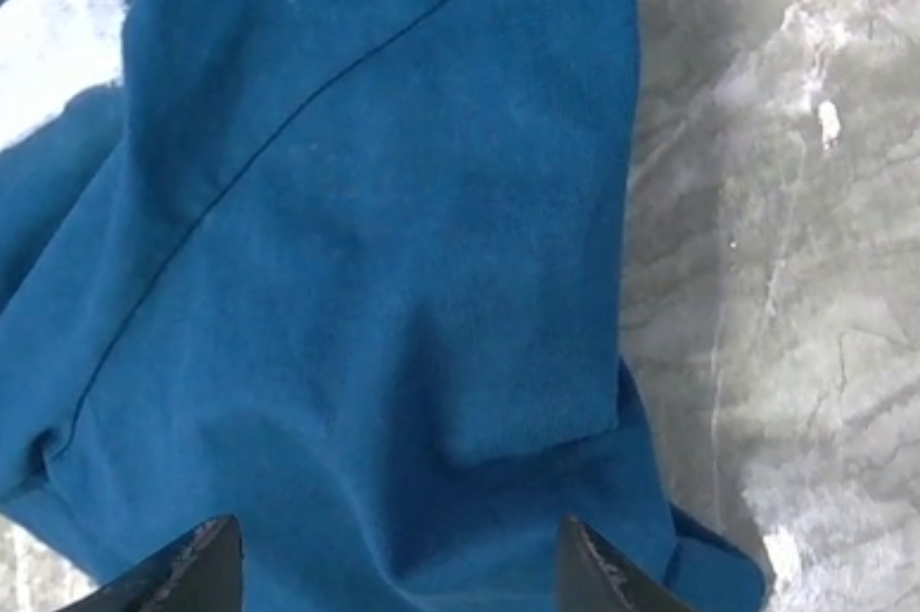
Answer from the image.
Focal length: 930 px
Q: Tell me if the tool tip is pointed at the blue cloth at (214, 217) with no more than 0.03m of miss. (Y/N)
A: N
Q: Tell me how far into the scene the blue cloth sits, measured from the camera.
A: 0.214m
